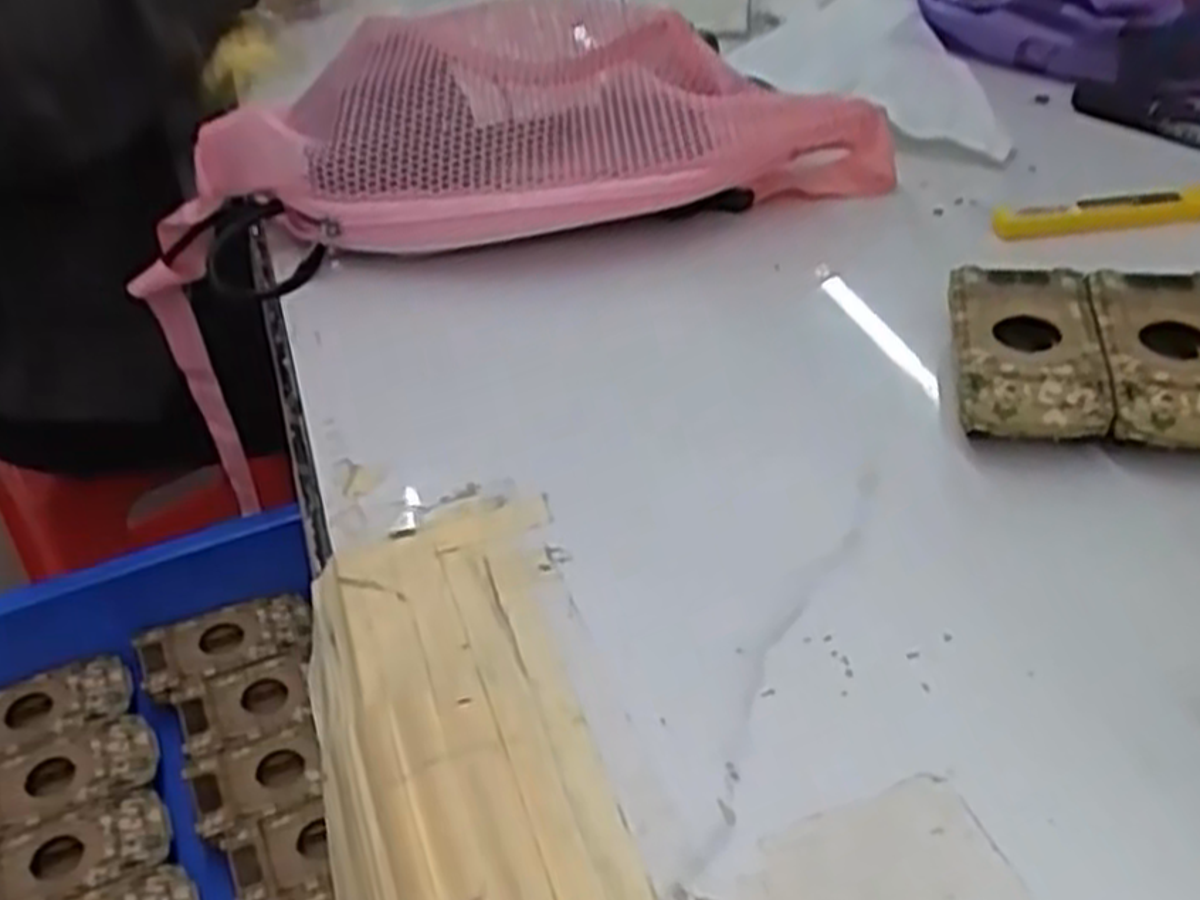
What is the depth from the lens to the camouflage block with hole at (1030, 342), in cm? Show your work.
Edges: (1030, 270), (1030, 440)
Real size across the line of sight ≈ 6.3 cm
Size in the image = 440 - 270 = 170 px
Focal length ≈ 1140 px
Depth = focal length × real size / size in the image = 1140 × 6.3 / 170 = 42.2 cm
